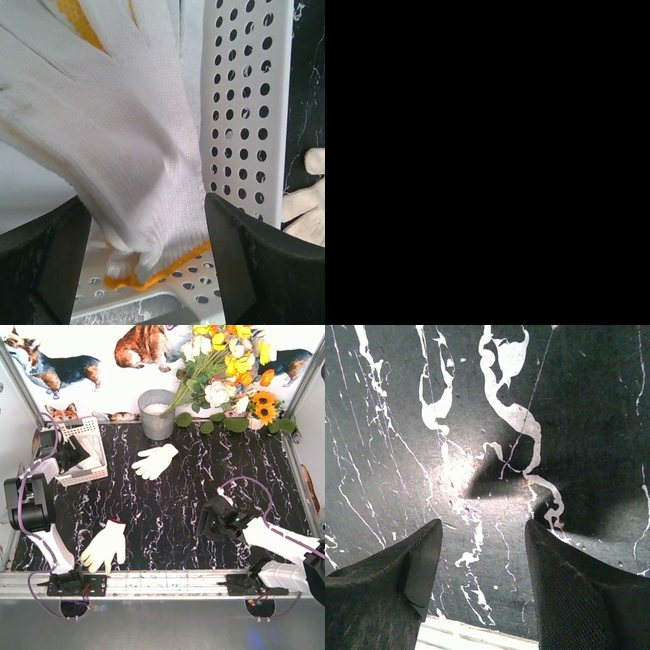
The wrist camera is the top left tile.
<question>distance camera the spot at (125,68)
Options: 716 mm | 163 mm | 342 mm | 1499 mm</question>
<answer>163 mm</answer>
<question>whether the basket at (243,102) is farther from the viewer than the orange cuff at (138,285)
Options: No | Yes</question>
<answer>Yes</answer>
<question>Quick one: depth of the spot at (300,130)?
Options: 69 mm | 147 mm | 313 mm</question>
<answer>313 mm</answer>
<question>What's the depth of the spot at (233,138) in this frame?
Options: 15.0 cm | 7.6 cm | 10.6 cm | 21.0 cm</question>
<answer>21.0 cm</answer>
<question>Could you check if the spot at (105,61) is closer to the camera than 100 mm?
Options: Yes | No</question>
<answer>No</answer>
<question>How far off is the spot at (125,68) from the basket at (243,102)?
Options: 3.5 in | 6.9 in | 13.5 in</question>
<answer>3.5 in</answer>
